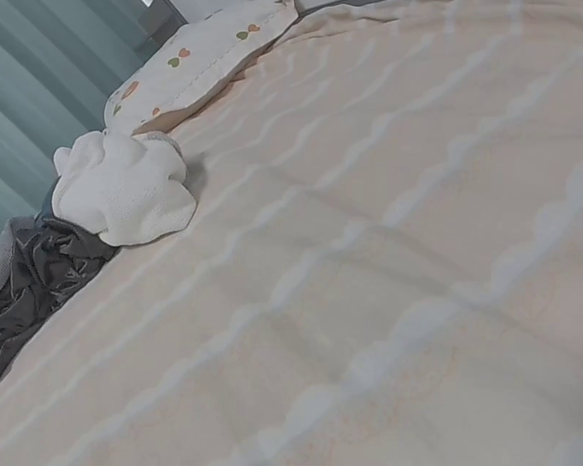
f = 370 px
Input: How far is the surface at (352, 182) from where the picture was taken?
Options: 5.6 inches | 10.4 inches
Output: 10.4 inches
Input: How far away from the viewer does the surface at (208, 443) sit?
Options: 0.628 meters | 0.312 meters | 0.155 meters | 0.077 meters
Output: 0.155 meters
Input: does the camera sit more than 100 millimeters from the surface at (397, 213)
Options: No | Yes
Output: Yes
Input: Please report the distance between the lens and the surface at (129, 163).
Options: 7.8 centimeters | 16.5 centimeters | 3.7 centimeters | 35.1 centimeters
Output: 35.1 centimeters
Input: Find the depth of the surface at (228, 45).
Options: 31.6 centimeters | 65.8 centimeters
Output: 65.8 centimeters
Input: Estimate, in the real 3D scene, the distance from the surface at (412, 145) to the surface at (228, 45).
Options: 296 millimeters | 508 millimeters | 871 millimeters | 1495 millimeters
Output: 508 millimeters
